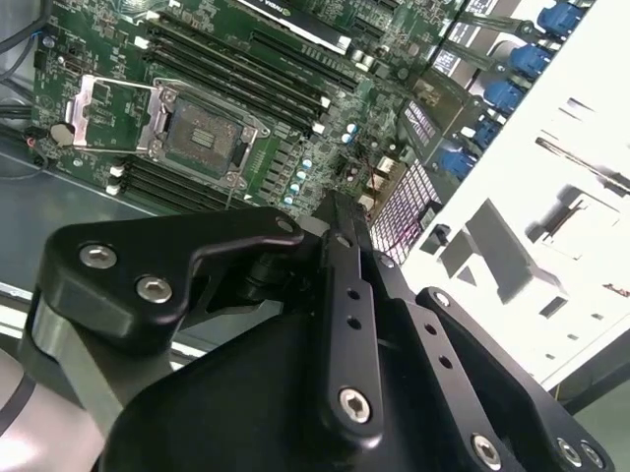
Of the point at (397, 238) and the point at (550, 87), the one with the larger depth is the point at (397, 238).
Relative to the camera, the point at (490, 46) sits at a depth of 299 mm.
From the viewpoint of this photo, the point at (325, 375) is 65 mm away.
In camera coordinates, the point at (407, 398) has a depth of 79 mm.
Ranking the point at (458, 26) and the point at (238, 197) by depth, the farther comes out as the point at (238, 197).
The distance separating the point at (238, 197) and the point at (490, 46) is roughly 247 mm.
